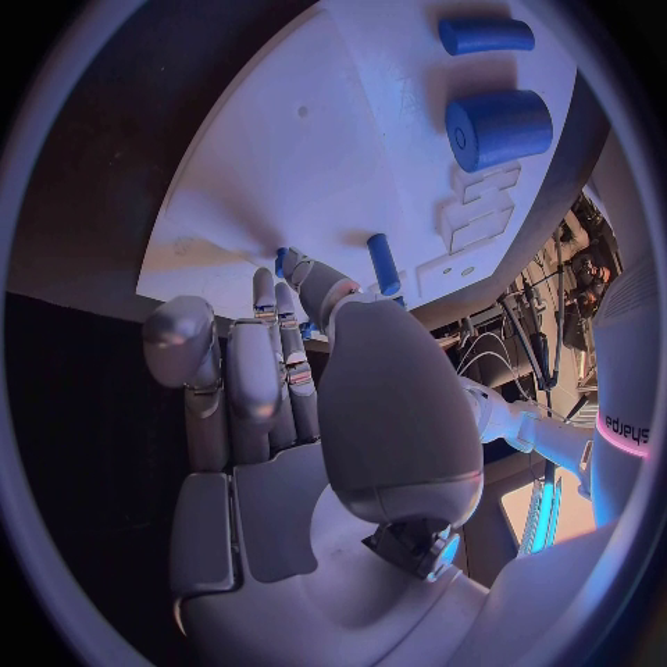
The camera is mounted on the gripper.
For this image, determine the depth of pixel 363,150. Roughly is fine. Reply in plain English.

It's about 86 mm away.

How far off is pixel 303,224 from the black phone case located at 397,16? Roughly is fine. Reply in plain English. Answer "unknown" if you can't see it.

unknown

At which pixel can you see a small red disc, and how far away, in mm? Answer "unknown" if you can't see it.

unknown

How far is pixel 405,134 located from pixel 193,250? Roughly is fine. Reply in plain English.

Roughly 154 mm.

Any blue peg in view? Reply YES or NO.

YES

